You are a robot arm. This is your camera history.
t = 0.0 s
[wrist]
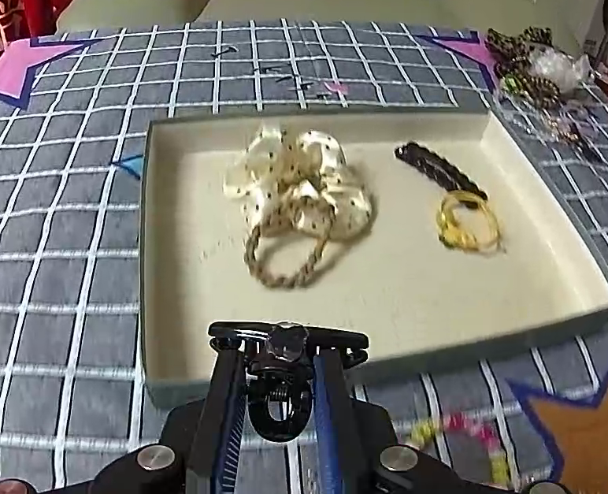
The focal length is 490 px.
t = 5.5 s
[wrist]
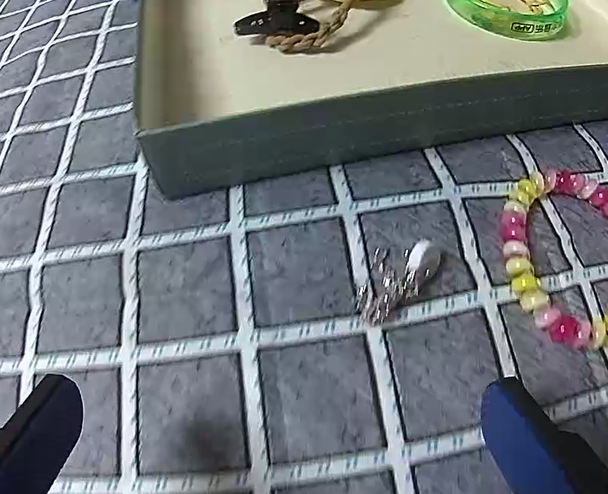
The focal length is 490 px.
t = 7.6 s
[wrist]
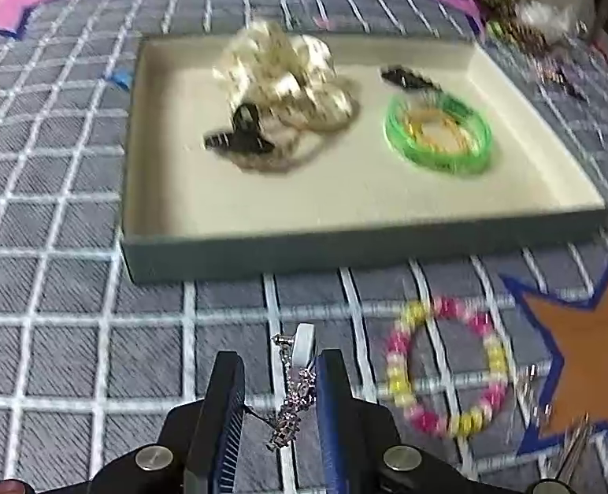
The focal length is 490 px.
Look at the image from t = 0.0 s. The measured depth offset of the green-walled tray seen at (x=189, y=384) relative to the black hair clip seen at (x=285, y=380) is 3.8 in.
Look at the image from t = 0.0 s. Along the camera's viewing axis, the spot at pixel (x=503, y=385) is 10.2 in out.
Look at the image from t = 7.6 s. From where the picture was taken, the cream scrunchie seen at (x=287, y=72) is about 12.6 in away.
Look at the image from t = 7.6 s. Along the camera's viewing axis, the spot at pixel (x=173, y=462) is 2.9 in out.
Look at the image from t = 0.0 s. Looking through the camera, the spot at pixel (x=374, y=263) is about 12.2 in away.
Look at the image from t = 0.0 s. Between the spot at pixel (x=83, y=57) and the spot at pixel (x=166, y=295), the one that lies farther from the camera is the spot at pixel (x=83, y=57).
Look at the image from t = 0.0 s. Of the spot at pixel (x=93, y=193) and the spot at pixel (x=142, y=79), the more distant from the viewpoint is the spot at pixel (x=142, y=79).
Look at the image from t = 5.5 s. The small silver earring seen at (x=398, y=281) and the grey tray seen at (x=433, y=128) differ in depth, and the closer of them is the small silver earring.
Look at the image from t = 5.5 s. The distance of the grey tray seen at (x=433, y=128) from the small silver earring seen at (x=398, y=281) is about 2.6 in.
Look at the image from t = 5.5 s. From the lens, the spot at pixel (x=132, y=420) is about 5.4 in away.
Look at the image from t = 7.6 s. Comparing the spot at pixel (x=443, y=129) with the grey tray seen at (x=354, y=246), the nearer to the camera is the grey tray seen at (x=354, y=246).
